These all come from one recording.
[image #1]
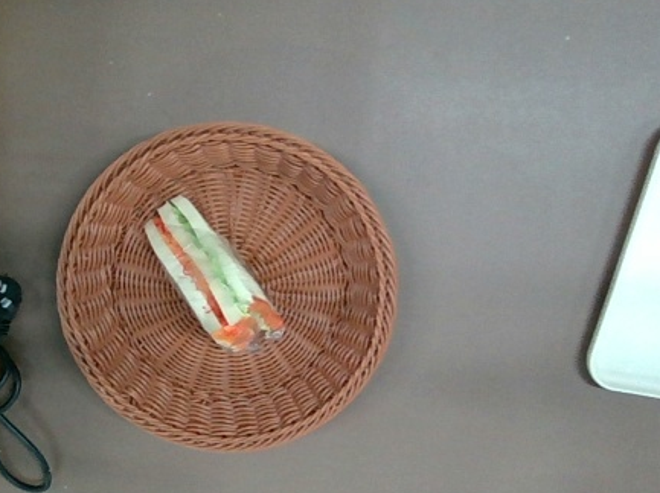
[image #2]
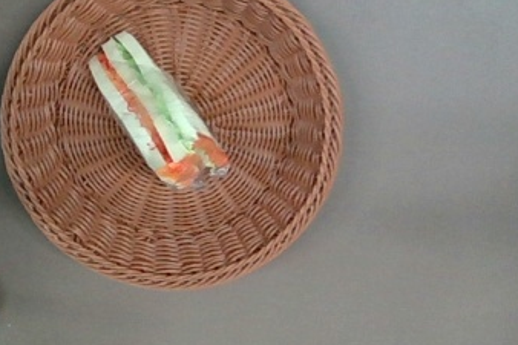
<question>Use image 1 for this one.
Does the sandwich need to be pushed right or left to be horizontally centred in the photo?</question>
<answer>right</answer>
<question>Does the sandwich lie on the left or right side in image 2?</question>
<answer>left</answer>
